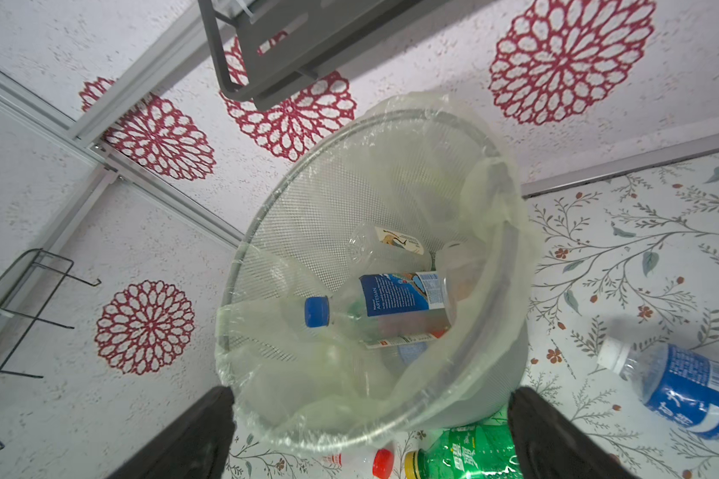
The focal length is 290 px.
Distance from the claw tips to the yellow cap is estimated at 31.8 cm.
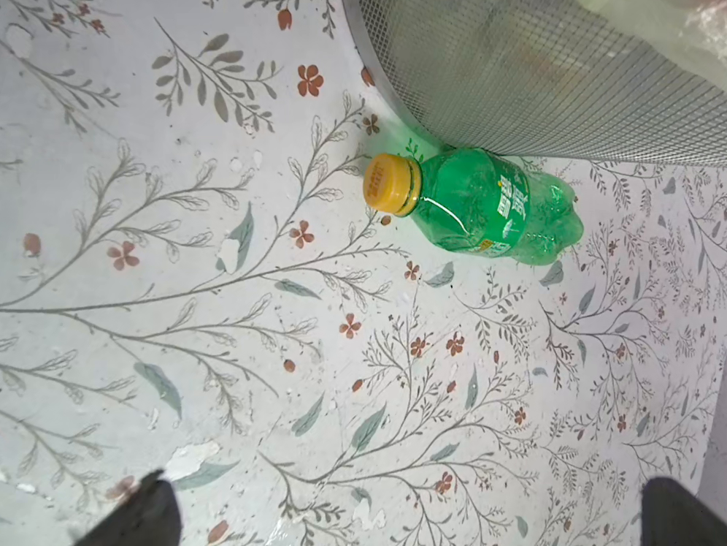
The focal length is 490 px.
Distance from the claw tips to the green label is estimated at 20.8 cm.
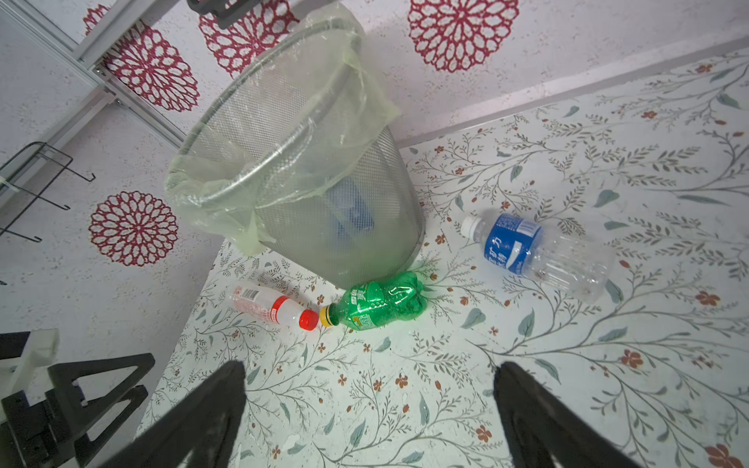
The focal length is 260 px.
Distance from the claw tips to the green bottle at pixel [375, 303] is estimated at 26.9 cm.
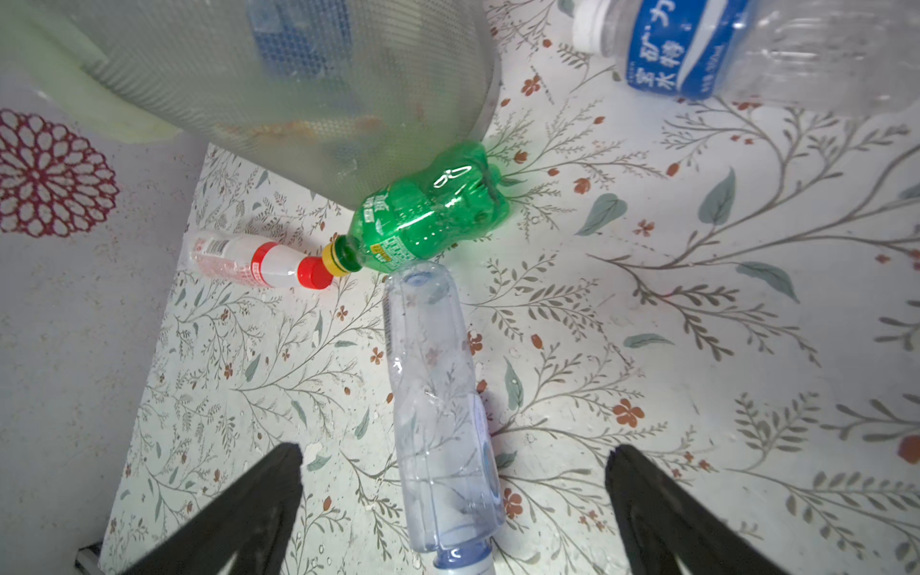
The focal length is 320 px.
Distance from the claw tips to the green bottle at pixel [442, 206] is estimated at 16.1 cm.
